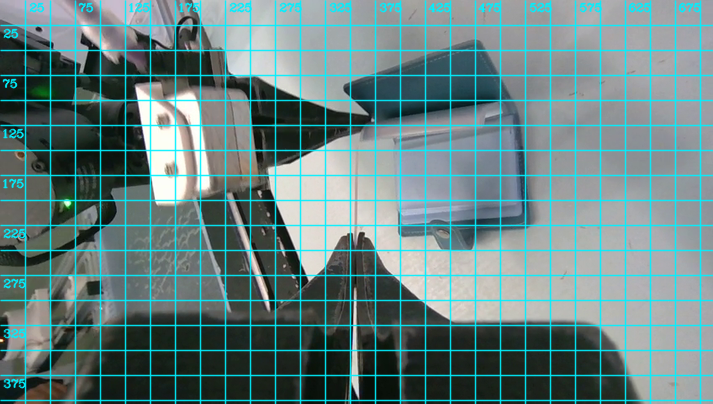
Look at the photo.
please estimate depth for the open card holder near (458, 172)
0.276 m
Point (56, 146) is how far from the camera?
0.163 m
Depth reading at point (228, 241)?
0.459 m
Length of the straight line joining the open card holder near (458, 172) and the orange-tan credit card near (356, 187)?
0.105 m
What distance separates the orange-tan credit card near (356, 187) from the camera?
0.346 m
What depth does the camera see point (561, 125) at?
0.242 m
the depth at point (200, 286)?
0.493 m
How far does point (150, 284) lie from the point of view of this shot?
0.586 m
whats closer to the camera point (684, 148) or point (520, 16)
Point (684, 148)
